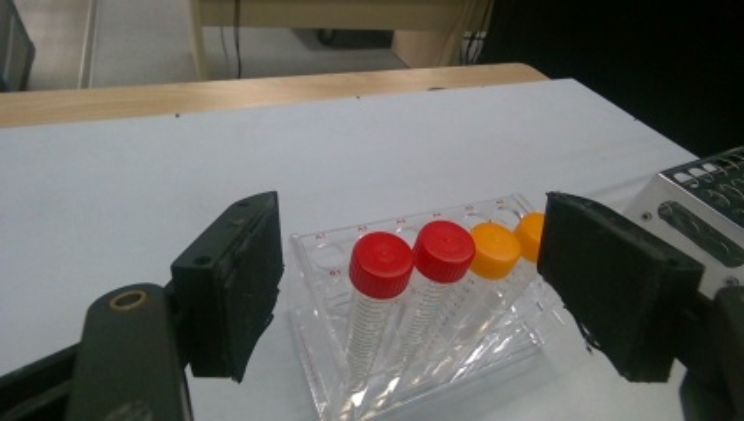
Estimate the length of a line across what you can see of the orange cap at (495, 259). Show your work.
True span: about 2.1 cm
Edge pixels: (495, 225), (495, 279)
Span in pixels = 279 - 225 = 54 px
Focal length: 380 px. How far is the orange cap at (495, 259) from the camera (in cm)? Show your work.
Depth = focal length * true span / span in pixels = 380 * 2.1 / 54 = 14.8 cm
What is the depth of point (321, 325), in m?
0.16
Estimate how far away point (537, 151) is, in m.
0.44
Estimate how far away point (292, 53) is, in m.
2.08
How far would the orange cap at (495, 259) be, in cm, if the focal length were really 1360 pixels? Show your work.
Depth = focal length * true span / span in pixels = 1360 * 2.1 / 54 = 52.9 cm
